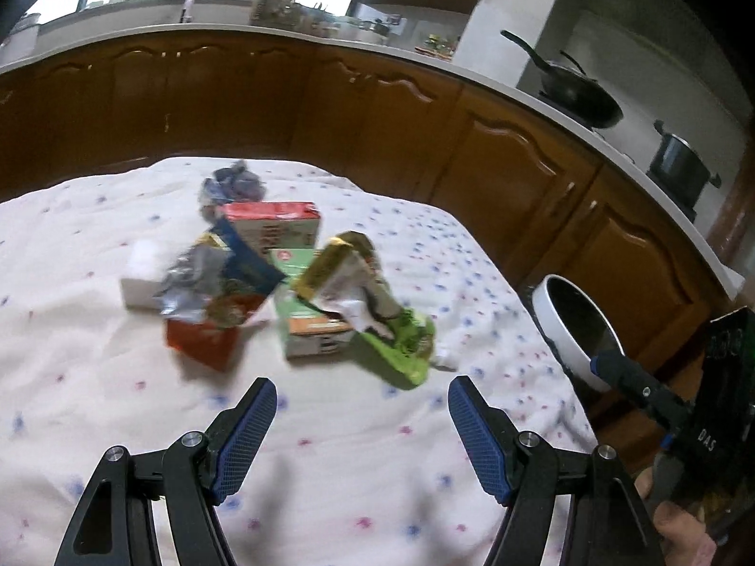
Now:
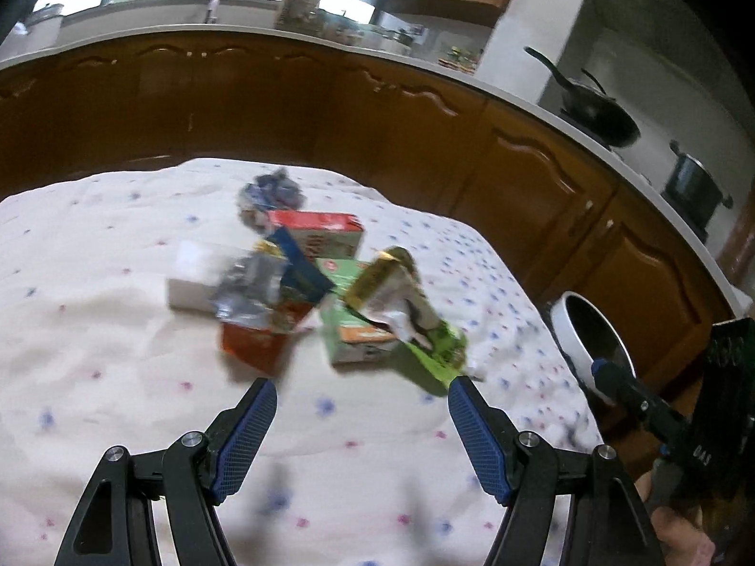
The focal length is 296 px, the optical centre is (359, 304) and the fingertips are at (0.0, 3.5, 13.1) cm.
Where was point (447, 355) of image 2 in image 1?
[411, 344]
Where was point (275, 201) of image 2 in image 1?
[234, 194]
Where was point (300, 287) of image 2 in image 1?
[248, 279]
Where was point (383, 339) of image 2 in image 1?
[337, 330]
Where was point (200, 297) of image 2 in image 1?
[149, 294]
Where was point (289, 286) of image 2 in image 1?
[234, 278]
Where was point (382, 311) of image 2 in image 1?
[336, 300]
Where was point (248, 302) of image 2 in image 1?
[197, 297]
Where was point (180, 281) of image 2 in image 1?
[132, 280]
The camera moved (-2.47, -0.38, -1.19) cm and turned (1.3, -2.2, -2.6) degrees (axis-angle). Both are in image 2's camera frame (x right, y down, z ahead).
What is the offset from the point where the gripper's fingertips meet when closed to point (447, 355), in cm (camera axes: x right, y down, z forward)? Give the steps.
In image 1: (411, 344)
Lens distortion: too large to triangulate
Depth ~ 23.0 cm
Right of the camera ~ 7.1 cm
Down from the camera ~ 4.2 cm
Offset = (right, down, depth) - fingertips = (7.1, 4.2, 23.0) - (0.0, 3.5, 13.1) = (7.1, 0.7, 9.9) cm
Is that point where the fingertips would close? no
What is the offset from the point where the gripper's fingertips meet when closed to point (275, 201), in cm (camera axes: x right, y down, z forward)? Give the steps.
In image 1: (234, 194)
Lens distortion: too large to triangulate
Depth ~ 28.5 cm
Right of the camera ~ -8.8 cm
Down from the camera ~ -10.7 cm
Offset = (right, down, depth) - fingertips = (-8.8, -10.7, 28.5) - (0.0, 3.5, 13.1) = (-8.8, -14.2, 15.4) cm
Is that point where the fingertips would close? no
